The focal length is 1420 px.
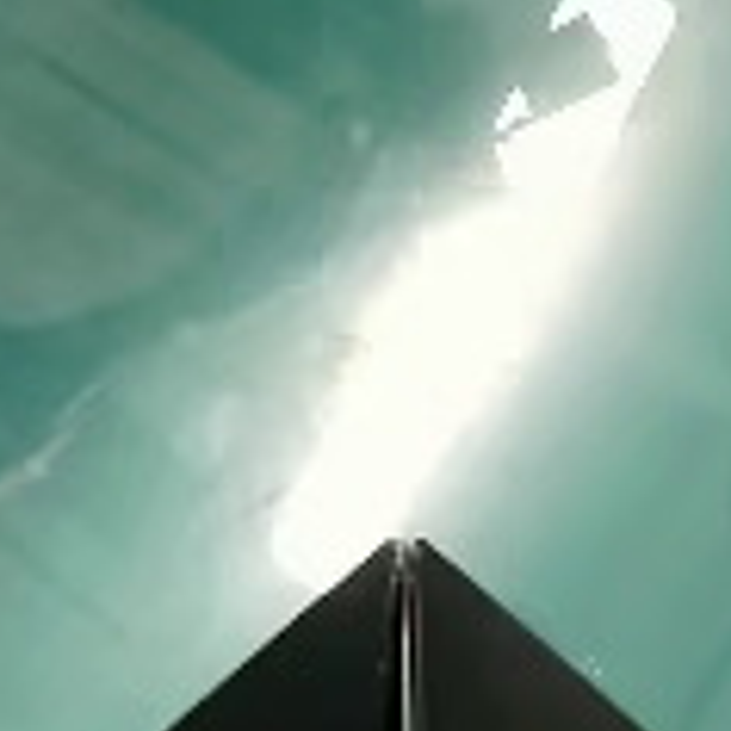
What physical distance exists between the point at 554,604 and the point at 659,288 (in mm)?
75

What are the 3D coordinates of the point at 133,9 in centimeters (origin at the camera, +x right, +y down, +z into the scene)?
(-5.6, -8.6, 34.1)

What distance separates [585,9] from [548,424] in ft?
0.30

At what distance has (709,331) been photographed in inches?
12.12

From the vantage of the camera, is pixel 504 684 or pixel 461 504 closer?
pixel 504 684

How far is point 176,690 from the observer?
34.8 centimetres

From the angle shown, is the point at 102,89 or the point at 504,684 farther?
the point at 102,89

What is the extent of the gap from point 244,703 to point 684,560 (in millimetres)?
207

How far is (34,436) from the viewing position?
1.166 ft

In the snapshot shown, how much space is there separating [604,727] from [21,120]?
0.27 metres

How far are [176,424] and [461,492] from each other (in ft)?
0.23

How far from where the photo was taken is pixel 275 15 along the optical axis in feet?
1.09

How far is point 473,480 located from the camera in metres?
0.33

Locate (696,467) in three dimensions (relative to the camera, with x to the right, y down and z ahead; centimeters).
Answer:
(7.2, 2.2, 31.0)

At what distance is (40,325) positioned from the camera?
1.158 feet

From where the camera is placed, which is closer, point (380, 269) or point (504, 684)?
point (504, 684)

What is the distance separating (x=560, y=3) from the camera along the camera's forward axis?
0.31 meters

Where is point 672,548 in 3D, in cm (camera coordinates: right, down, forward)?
(6.7, 4.0, 31.3)

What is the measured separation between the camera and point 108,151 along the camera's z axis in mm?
345

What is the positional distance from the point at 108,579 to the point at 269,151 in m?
0.11

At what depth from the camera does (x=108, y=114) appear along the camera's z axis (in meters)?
0.34
